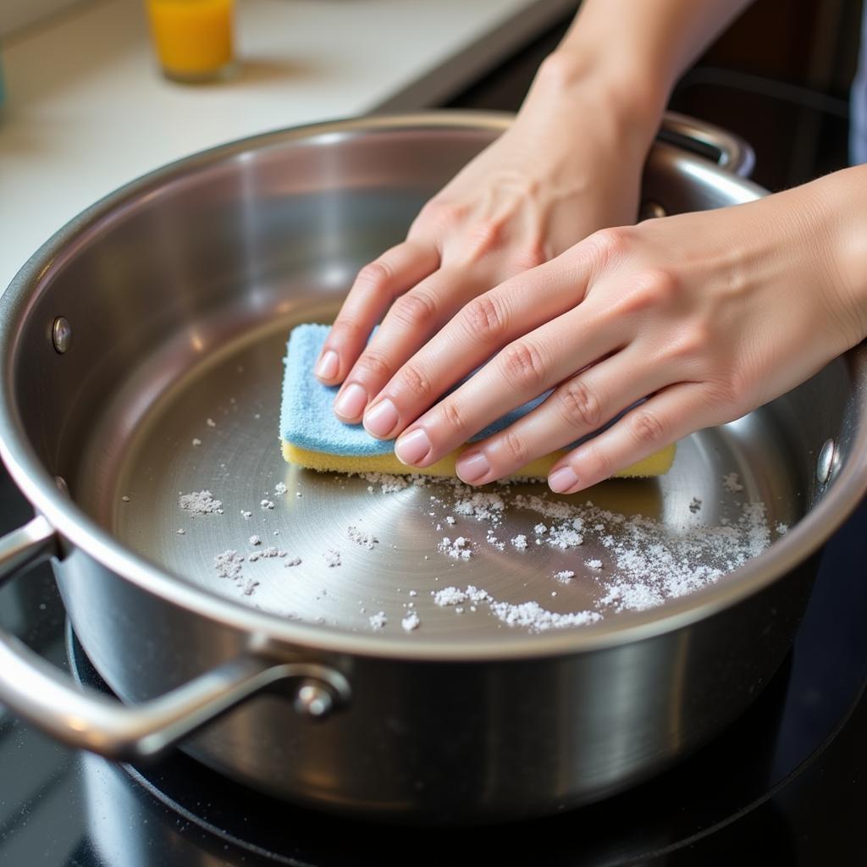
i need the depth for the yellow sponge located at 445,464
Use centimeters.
Roughly 48.7 cm.

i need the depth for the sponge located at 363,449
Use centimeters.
Roughly 48.4 cm.

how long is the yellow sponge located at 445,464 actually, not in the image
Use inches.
Roughly 4.6 in.

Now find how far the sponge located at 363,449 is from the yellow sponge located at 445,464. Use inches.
Roughly 1.0 in.

